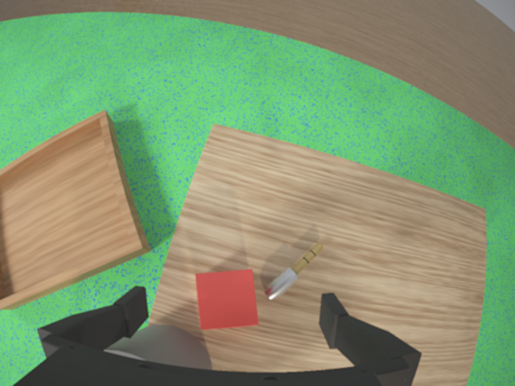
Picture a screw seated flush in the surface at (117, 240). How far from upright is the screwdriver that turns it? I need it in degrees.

0

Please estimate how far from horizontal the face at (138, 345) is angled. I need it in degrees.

90

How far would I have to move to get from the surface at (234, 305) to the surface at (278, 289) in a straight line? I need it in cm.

3.8

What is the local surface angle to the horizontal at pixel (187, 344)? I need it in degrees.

90

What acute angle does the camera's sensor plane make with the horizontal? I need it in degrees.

20

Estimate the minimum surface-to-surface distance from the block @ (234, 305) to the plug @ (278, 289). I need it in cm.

0.8

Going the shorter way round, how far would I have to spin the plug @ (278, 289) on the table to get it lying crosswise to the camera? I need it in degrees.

43

